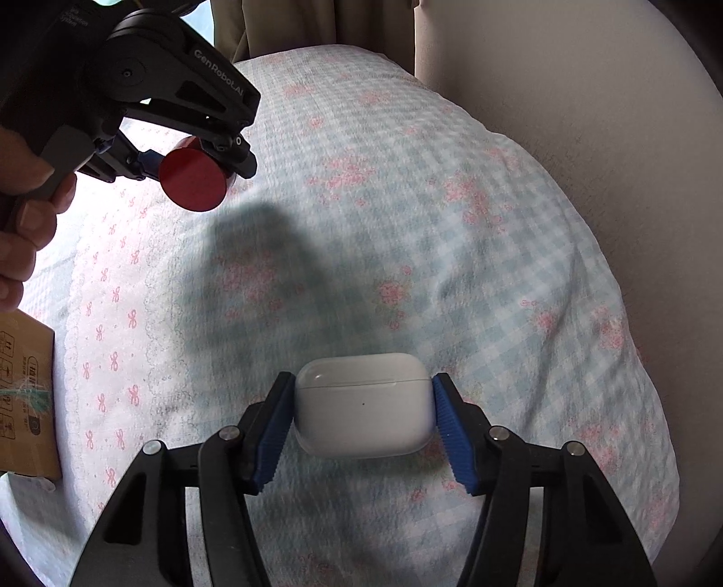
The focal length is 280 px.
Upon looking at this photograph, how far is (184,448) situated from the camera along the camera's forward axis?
0.216 feet

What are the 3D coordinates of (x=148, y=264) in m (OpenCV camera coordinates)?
(-0.191, -0.040, 0.192)

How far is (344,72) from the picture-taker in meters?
0.337

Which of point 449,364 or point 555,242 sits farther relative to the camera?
point 555,242

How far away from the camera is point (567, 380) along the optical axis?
144mm

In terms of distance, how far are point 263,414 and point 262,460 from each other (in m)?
0.019

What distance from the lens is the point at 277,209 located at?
0.674 ft

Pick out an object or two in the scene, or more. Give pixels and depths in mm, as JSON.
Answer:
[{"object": "bed", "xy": [452, 226], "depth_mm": 190}, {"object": "case", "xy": [362, 404], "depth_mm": 109}]

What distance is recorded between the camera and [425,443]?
110 millimetres

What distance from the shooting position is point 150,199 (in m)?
0.226

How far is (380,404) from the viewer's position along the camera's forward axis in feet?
0.356

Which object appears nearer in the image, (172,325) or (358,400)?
(358,400)

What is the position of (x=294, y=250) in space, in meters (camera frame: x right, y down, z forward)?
(-0.048, -0.042, 0.190)

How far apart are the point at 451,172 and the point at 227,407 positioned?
25.2 centimetres

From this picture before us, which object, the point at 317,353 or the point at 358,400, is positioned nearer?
the point at 358,400

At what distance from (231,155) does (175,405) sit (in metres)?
0.169

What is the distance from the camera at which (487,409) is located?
0.139 meters

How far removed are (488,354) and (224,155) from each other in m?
0.204
